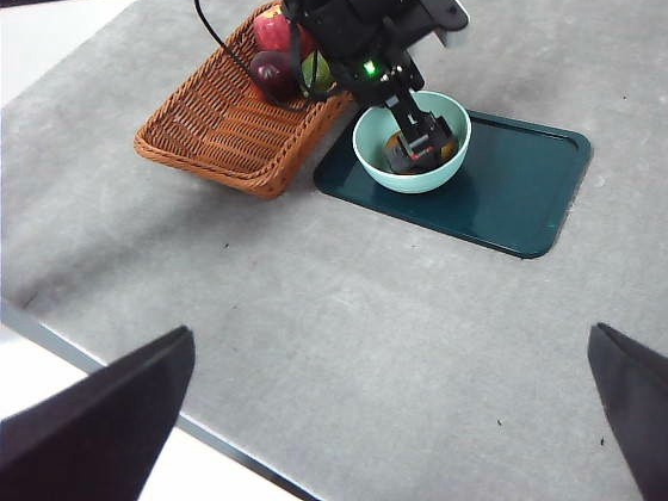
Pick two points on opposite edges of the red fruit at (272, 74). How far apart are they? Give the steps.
Physical size: about 5.7 cm
Opposite edges: (266, 51), (279, 99)
Apparent size = sqrt((279 - 266)^2 + (99 - 51)^2) = 50 px
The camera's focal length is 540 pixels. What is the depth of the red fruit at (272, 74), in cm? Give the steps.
Depth = focal length * physical size / apparent size = 540 * 5.7 / 50 = 61.6 cm
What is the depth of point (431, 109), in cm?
56.5
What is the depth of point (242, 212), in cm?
58.9
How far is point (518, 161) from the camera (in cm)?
56.4
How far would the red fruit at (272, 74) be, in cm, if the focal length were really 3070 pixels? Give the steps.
Depth = focal length * physical size / apparent size = 3070 * 5.7 / 50 = 350.0 cm
